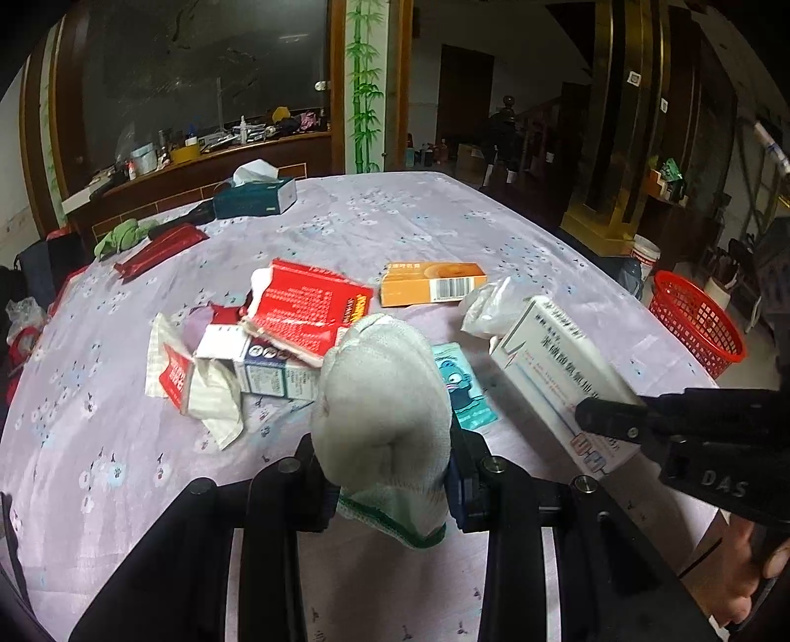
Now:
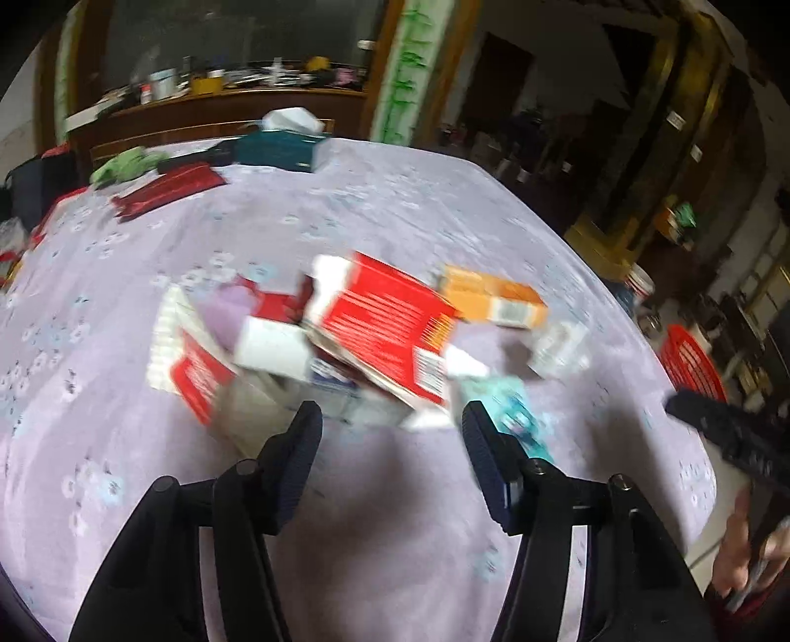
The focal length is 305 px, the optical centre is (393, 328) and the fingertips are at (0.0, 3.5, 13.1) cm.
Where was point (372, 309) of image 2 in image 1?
[293, 301]
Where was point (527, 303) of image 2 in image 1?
[467, 277]
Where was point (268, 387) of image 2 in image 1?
[223, 375]
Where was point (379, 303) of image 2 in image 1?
[299, 295]
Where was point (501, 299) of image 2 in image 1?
[440, 279]
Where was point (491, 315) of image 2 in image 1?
[432, 296]
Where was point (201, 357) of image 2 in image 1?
[176, 360]
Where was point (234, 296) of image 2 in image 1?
[202, 314]
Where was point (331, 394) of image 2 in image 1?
[267, 372]
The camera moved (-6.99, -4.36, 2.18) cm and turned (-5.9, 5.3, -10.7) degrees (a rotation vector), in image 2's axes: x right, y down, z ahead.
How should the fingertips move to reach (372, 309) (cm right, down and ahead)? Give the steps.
In image 1: (293, 301)
Lens distortion: small
With the camera's turn undone = (293, 301) rotated by (5.9, -5.3, 10.7) degrees = (269, 246)
Parallax in x = 269 - 372 = -103 px
Pixels from centre = 269 - 393 = -124 px
Depth = (focal length · move right - pixels from centre · move ahead) / parallax = (305 · (-6.99) - (-124) · 2.18) / (-103) = (-2131.95 - (-270.32)) / (-103) = -1861.63 / (-103) = 18.1 cm
Right of the camera = (x - centre x) · depth / focal length = (372 - 393) · 18.1 / 305 = -1.2 cm
Down from the camera = (y - centre y) · depth / focal length = (309 - 328) · 18.1 / 305 = -1.1 cm
From the fingertips = (right, down, depth) - fingertips = (-1.2, -1.1, 18.1) - (0.0, 3.5, 13.1) = (-1.2, -4.6, 5.0) cm
Would the fingertips close on that exact spot? no
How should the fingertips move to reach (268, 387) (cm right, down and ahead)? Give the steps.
In image 1: (223, 375)
Lens distortion: too large to triangulate
Estimated depth ≈ 14.4 cm
Right of the camera ≈ -6.4 cm
Down from the camera ≈ 3.0 cm
From the fingertips = (right, down, depth) - fingertips = (-6.4, 3.0, 14.4) - (0.0, 3.5, 13.1) = (-6.4, -0.5, 1.3) cm
Would the fingertips close on that exact spot? no
